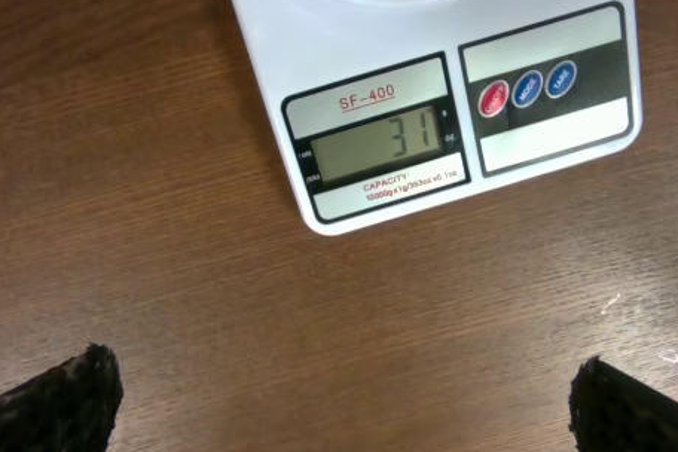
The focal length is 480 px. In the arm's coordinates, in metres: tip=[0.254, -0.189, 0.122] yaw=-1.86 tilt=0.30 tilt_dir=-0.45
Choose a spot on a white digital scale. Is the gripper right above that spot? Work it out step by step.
White digital scale: pixel (445, 52)
Where the gripper would land: (338, 240)
Error right in the image: about 0.041 m
Error up in the image: about 0.081 m
Image right, in the arm's axes = (cos(yaw), sin(yaw)) = (cos(-1.86), sin(-1.86)) = (-0.285, -0.958)
Image up, in the arm's axes = (-sin(yaw), cos(yaw)) = (0.958, -0.285)
Move = error right * image right + error up * image up = 0.041 * (-0.285, -0.958) + 0.081 * (0.958, -0.285) = (0.066, -0.062) m
Goal = tip + move = (0.254, -0.189) + (0.066, -0.062) = (0.320, -0.251) m
Distance to move = sqrt(0.066^2 + (-0.062)^2) = 0.091 m
Lined up (within 0.02 m)? 0.091 >= 0.02, so no
